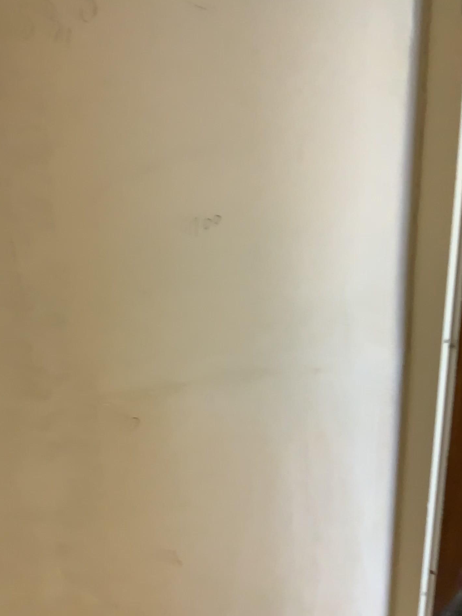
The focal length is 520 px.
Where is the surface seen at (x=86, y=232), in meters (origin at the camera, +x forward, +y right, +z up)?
(0.57, -0.16, 0.08)

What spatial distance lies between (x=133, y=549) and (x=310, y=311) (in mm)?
398

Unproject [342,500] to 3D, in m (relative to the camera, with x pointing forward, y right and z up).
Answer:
(0.79, 0.17, -0.29)

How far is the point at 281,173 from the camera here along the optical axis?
24.4 inches

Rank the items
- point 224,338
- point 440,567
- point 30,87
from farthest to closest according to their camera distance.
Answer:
point 440,567
point 224,338
point 30,87

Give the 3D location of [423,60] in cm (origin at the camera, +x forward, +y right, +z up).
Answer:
(63, 23, 30)

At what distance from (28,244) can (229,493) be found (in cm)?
42

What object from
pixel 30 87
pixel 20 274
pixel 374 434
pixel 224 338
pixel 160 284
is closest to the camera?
pixel 30 87

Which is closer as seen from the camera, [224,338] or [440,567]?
[224,338]

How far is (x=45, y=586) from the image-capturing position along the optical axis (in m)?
0.69

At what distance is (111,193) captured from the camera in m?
0.57

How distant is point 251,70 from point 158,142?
5.2 inches

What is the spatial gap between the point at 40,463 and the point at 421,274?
0.54 meters

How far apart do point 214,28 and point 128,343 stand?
363 millimetres

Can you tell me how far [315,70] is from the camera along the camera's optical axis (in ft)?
1.96

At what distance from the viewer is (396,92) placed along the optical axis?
2.08ft

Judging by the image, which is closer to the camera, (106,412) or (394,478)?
(106,412)

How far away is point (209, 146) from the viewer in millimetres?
585

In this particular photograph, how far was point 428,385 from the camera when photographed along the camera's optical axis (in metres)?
0.74

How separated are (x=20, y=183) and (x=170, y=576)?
56 cm

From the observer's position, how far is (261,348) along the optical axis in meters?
0.68

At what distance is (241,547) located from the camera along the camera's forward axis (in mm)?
759
